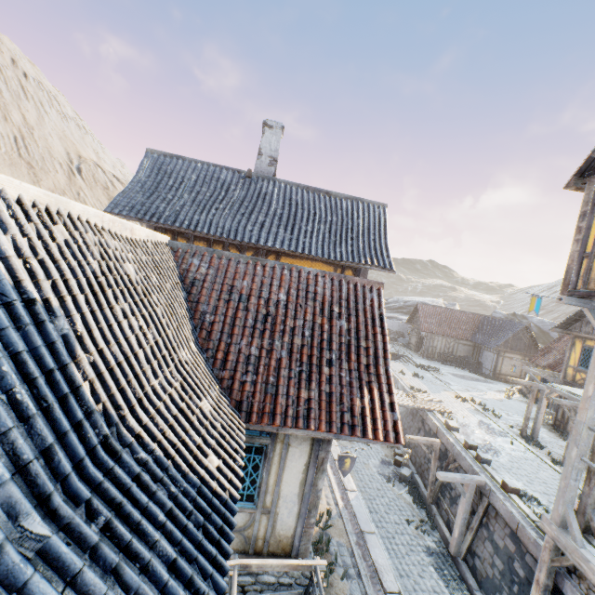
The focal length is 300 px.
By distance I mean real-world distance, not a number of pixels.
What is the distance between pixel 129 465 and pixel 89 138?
102634 millimetres

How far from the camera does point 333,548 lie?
700 cm

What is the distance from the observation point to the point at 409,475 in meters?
15.7

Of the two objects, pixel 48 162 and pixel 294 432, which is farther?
pixel 48 162

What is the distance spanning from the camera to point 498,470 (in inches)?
473

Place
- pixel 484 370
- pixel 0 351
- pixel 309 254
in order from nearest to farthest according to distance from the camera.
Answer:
pixel 0 351 → pixel 309 254 → pixel 484 370

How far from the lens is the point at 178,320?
17.2ft

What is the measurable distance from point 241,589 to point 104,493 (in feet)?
17.2

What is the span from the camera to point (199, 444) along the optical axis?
11.7 feet

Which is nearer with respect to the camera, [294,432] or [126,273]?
[126,273]

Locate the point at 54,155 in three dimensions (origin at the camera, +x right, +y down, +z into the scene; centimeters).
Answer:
(-4786, -2791, 5856)

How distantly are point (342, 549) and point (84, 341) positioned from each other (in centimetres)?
764

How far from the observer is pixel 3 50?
65.1 meters

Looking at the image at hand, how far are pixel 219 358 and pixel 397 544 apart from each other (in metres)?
11.4

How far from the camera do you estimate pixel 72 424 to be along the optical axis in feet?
7.16

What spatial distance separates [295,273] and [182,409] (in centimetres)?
447

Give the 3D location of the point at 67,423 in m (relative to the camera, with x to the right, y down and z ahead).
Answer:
(-1.61, 0.88, 2.08)

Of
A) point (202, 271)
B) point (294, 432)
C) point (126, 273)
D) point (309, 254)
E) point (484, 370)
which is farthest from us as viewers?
point (484, 370)

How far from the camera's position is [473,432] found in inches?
603

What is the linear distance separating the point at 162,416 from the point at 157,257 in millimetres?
3601

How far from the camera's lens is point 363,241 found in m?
11.7

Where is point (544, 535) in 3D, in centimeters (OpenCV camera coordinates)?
(719, 694, 866)

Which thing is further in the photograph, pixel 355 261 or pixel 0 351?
pixel 355 261
